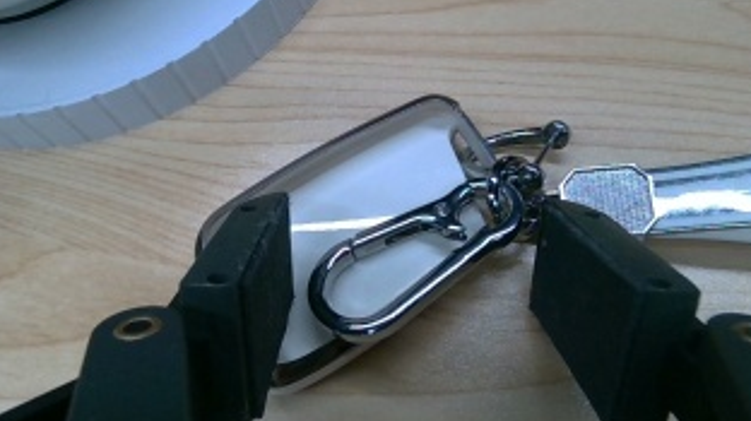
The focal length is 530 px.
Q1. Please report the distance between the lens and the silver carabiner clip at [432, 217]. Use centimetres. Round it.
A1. 11 cm.

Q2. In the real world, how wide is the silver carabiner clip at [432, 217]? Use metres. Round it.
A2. 0.02 m.

